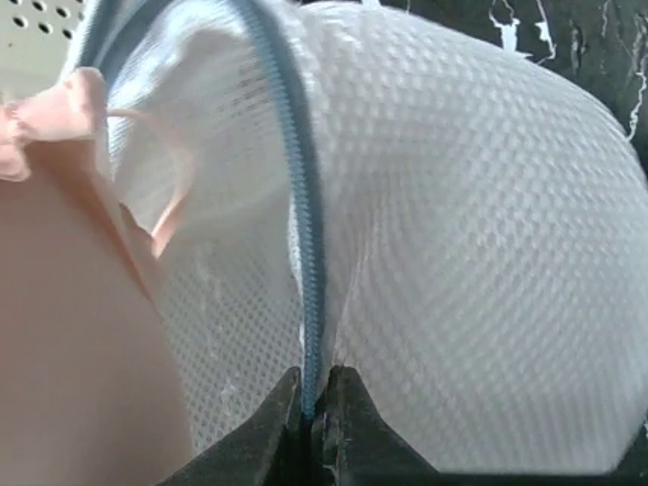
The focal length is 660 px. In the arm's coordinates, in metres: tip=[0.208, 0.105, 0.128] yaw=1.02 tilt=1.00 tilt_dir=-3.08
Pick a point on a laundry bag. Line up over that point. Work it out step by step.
Laundry bag: at (397, 186)
Spot straight below the gripper: (539, 323)
Offset right in the picture ≈ 0.015 m, after correcting for the viewing angle (in raw pixels, the point is left of the landing spot)
Offset up in the picture ≈ 0.044 m
Picture right, in the arm's axes = (cos(yaw), sin(yaw)) = (cos(1.02), sin(1.02)) = (0.523, 0.852)
Picture up, in the arm's axes = (-sin(yaw), cos(yaw)) = (-0.852, 0.523)
Move = offset right × picture right + offset up × picture up = 0.015 × (0.523, 0.852) + 0.044 × (-0.852, 0.523) = (-0.030, 0.036) m
Target = tip + move = (0.208, 0.105) + (-0.030, 0.036) = (0.178, 0.141) m
Length of the move = √((-0.030)² + 0.036²) = 0.047 m
Lined up before the move (within 0.02 m)? 0.047 ≥ 0.02, so no
